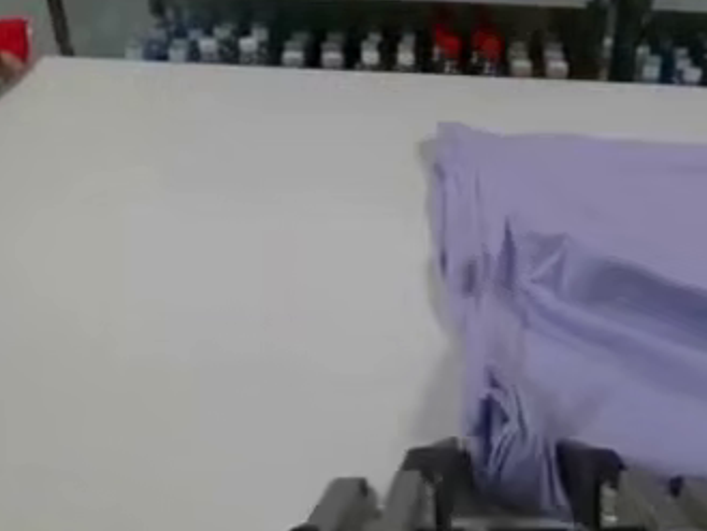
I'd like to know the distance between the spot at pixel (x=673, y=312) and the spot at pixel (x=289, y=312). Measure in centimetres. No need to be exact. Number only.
17
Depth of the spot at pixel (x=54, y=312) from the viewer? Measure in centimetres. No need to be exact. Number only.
34
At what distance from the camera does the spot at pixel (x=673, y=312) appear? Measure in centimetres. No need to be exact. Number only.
30
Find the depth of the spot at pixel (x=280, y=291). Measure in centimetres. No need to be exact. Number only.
34
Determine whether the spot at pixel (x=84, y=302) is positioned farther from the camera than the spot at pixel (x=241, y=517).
Yes.
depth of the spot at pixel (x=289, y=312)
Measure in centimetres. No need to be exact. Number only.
33
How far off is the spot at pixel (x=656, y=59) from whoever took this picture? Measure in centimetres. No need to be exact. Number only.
136
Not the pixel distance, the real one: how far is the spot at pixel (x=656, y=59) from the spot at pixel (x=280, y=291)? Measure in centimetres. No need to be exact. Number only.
128
